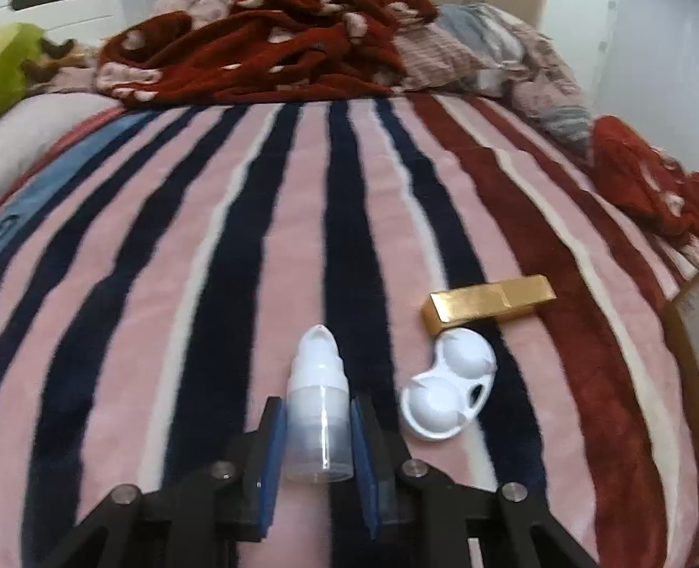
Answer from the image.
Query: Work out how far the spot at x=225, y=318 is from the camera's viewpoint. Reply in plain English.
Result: From the lens, the spot at x=225, y=318 is about 15.8 centimetres away.
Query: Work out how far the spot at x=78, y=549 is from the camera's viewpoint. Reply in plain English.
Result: From the lens, the spot at x=78, y=549 is about 3.2 centimetres away.
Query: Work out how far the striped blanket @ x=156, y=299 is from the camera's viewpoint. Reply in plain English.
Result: From the lens, the striped blanket @ x=156, y=299 is about 15.9 centimetres away.
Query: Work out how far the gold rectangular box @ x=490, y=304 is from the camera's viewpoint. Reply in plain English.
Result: From the lens, the gold rectangular box @ x=490, y=304 is about 16.9 centimetres away.
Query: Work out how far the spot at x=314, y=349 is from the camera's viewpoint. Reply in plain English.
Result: From the lens, the spot at x=314, y=349 is about 13.6 centimetres away.
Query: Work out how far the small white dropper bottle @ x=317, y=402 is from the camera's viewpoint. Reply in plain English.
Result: From the lens, the small white dropper bottle @ x=317, y=402 is about 11.5 centimetres away.
